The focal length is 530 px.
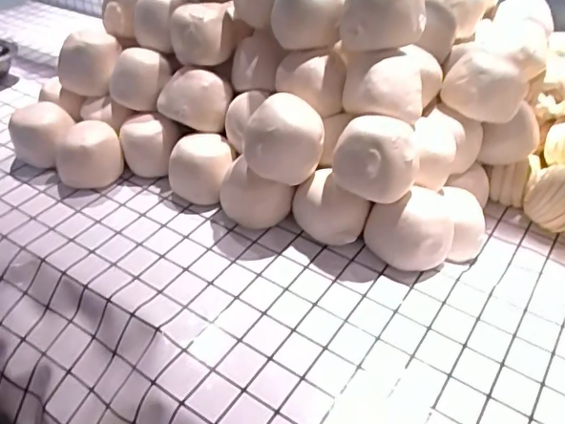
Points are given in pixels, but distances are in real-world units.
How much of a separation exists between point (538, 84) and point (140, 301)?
60.4 cm

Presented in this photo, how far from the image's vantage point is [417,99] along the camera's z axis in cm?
57.4

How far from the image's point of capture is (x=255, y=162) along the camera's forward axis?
595 millimetres

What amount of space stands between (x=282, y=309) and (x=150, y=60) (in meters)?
0.401

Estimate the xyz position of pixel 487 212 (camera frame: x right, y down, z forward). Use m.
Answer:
(0.276, 0.001, 0.729)

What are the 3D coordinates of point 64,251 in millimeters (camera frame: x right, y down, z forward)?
(-261, 47, 630)

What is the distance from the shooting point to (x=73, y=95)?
805 millimetres

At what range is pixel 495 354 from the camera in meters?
0.515

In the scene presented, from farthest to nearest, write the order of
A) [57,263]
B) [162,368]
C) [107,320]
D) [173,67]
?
[173,67] > [57,263] > [107,320] > [162,368]

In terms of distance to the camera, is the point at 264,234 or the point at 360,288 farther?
the point at 264,234

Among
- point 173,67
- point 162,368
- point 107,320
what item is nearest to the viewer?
point 162,368

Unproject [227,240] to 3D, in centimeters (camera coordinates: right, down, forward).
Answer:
(-6.6, 3.4, 63.9)

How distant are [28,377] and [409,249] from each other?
1.408 ft

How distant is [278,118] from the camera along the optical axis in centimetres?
58.2

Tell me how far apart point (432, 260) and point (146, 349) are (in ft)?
1.029

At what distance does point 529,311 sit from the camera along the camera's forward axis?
0.554 metres

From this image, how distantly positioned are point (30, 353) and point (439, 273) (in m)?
0.455

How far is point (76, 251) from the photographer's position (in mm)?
629

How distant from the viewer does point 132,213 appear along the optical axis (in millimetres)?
683

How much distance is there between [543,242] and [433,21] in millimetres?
314

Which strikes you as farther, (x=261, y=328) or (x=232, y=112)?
(x=232, y=112)

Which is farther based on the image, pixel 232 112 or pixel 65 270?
pixel 232 112

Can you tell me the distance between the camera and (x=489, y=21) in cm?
77.2
